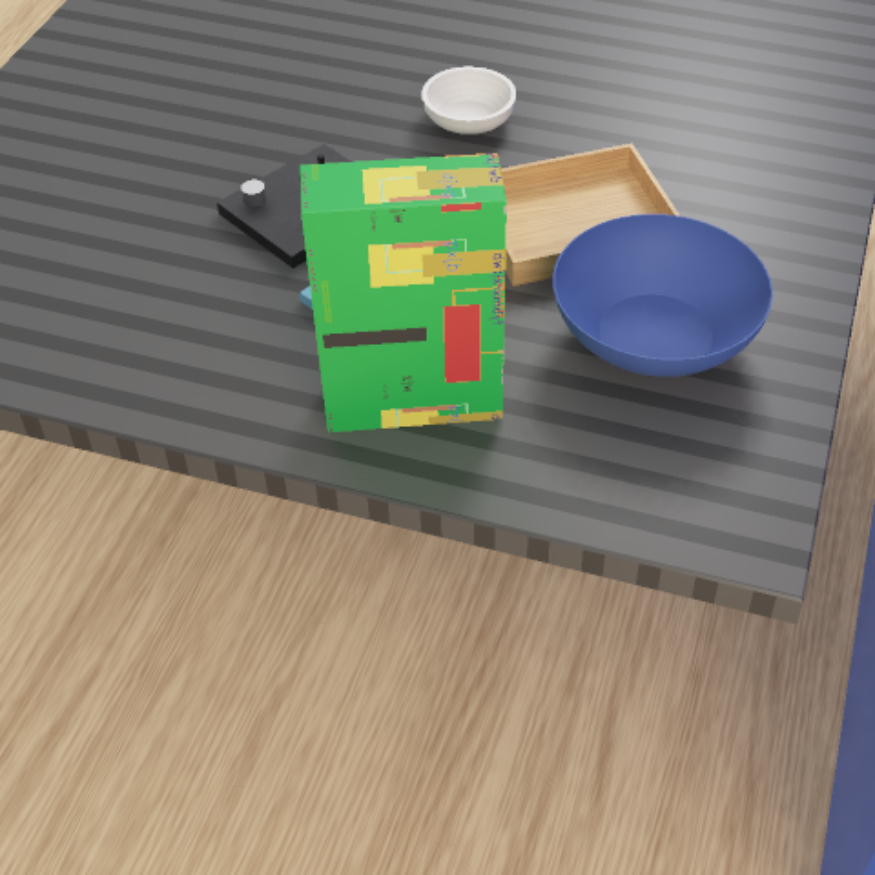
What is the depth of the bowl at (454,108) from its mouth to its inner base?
2.5 cm.
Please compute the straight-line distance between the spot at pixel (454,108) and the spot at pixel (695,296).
34.3 cm.
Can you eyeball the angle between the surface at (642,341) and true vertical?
90°.
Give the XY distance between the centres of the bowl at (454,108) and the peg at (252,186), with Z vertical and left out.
23.7 cm.
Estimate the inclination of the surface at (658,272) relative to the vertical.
48°.
